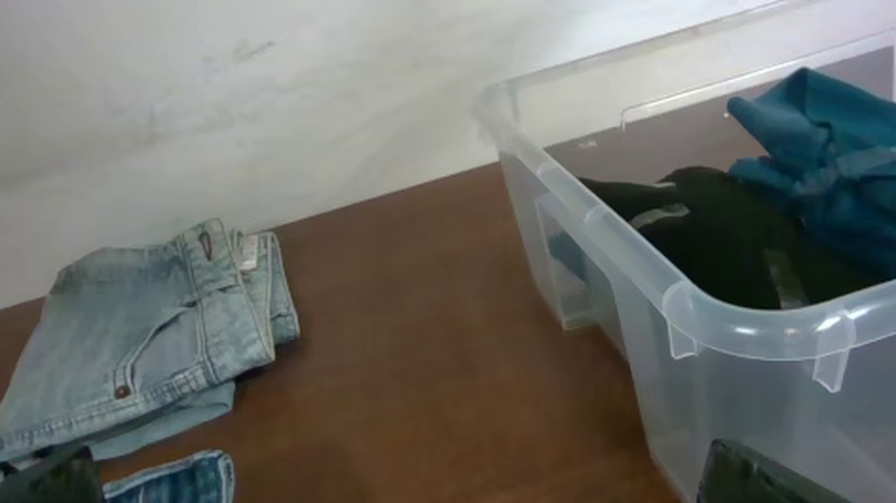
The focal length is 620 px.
Looking down the gripper's axis, the fingertips are behind the jeans at 169,316 by 33.1cm.
Depth-wise, along the approach, the teal garment at 895,190 lies in front of the fingers by 20.4cm.
Measured against the claw, the black garment at 739,247 lies right.
The side-to-side move that centers the gripper on the teal garment at 895,190 is 23.3cm to the right.
